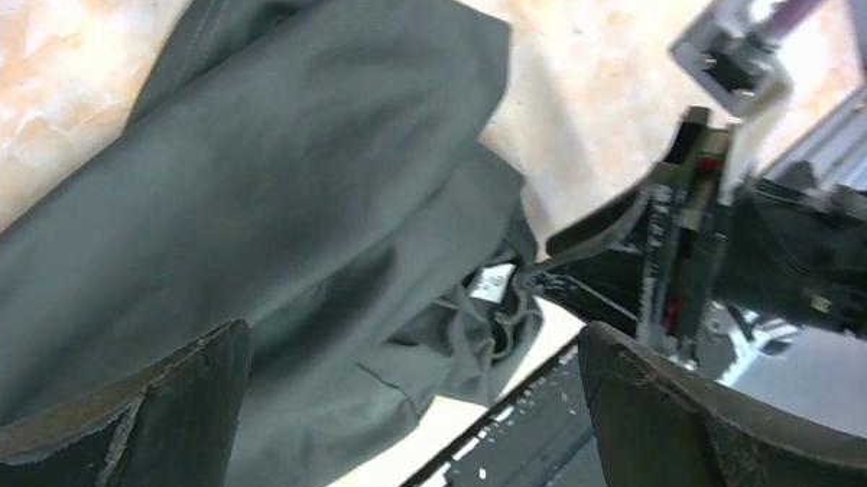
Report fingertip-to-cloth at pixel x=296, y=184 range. My estimate: 0.116 m.
